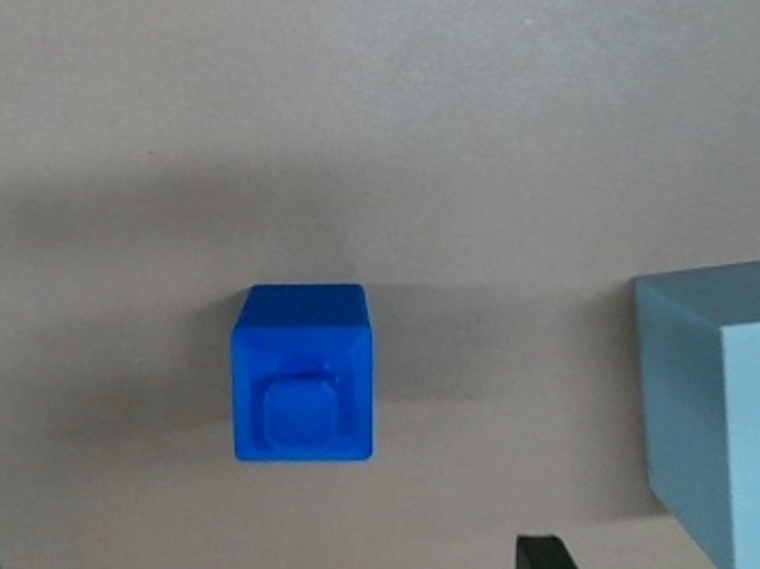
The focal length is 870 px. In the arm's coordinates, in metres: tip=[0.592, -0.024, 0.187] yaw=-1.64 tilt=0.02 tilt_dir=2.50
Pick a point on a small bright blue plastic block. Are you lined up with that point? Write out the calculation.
Small bright blue plastic block: pixel (303, 335)
Going straight down, the gripper lands at: (298, 342)
Offset right in the picture ≈ 0.002 m
Offset up in the picture ≈ 0.002 m
Picture right, in the arm's axes = (cos(yaw), sin(yaw)) = (cos(-1.64), sin(-1.64)) = (-0.069, -0.998)
Picture up, in the arm's axes = (-sin(yaw), cos(yaw)) = (0.998, -0.069)
Move = offset right × picture right + offset up × picture up = 0.002 × (-0.069, -0.998) + 0.002 × (0.998, -0.069) = (0.002, -0.002) m
Goal = tip + move = (0.592, -0.024) + (0.002, -0.002) = (0.594, -0.026) m
Length of the move = √(0.002² + (-0.002)²) = 0.003 m
Lined up (within 0.02 m)? 0.003 < 0.02, so yes
